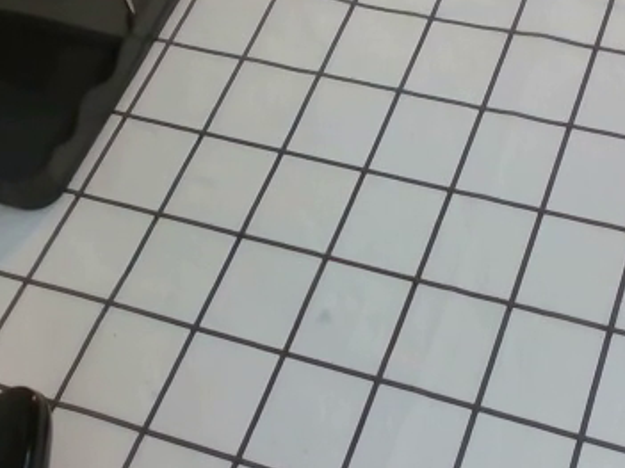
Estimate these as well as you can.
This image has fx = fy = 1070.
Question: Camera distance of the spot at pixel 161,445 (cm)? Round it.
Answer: 42 cm

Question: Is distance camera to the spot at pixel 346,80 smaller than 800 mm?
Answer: yes

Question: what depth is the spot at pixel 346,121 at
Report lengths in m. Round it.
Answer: 0.50 m

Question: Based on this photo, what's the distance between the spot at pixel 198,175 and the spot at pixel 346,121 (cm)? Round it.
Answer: 7 cm

